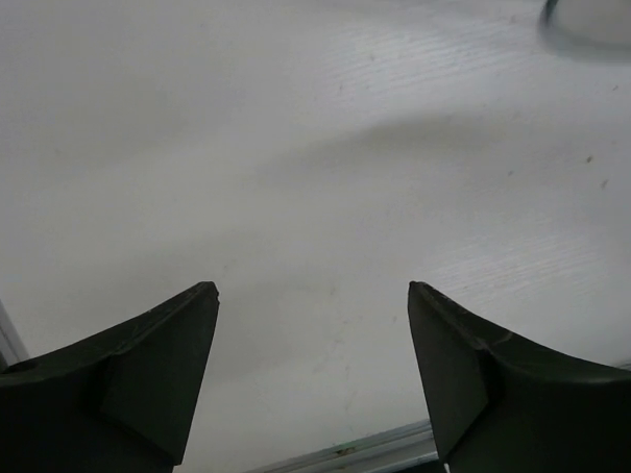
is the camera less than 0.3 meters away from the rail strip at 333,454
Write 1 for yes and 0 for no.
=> 0
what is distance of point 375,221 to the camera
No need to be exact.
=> approx. 0.35 meters
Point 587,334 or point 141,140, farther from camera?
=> point 587,334
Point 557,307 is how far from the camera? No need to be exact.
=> approx. 0.38 meters
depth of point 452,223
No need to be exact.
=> approx. 0.35 meters
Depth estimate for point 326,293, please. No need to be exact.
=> approx. 0.37 meters
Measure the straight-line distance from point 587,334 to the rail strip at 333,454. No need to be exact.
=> approx. 0.28 meters
